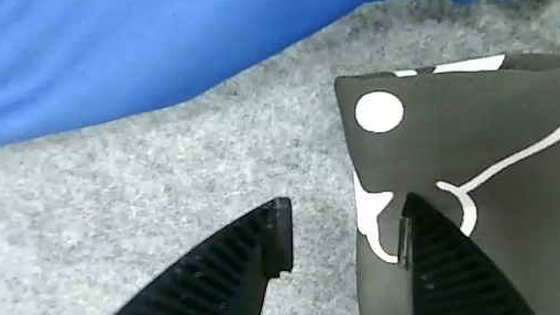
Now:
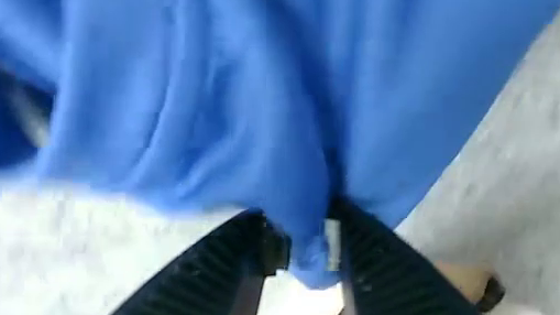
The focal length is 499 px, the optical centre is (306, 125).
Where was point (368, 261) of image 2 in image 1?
on the gripper
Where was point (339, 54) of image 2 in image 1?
out of view
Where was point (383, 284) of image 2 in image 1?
on the gripper
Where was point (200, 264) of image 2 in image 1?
on the gripper
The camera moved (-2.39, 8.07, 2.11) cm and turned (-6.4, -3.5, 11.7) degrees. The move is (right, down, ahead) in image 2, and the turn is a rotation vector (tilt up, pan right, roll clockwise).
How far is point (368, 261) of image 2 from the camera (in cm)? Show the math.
In image 1: it moves with the camera, so can't triangulate
Depth ≈ 10.5 cm
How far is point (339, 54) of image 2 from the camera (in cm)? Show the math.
In image 1: out of view, so can't triangulate
Depth ≈ 13.6 cm
